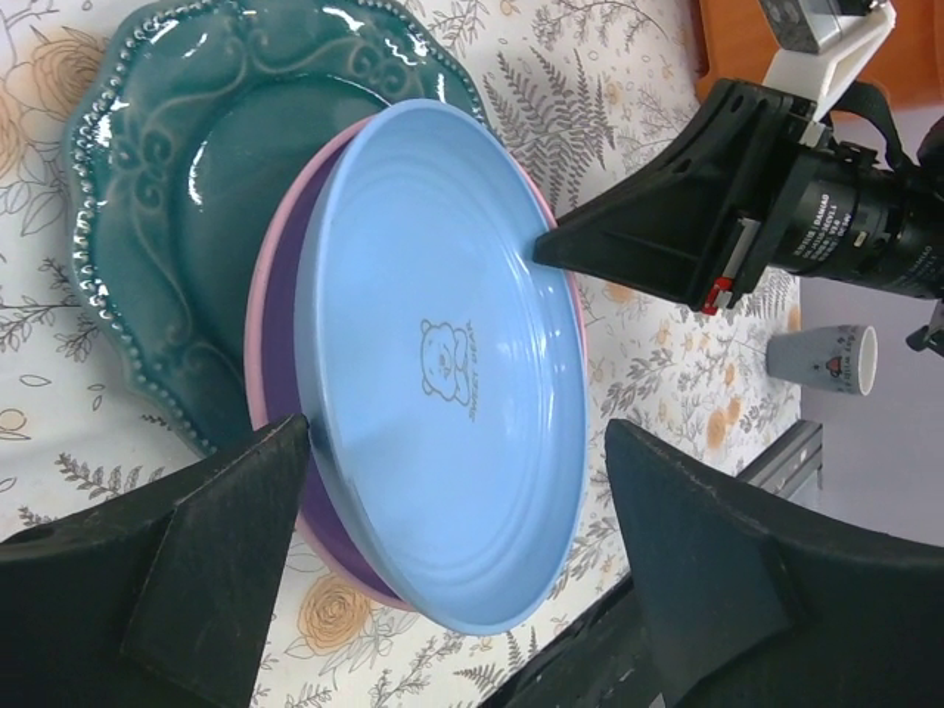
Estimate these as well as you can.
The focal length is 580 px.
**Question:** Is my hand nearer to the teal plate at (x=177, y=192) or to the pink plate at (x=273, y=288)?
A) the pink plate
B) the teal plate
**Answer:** A

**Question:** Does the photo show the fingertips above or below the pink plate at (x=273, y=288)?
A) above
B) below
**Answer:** B

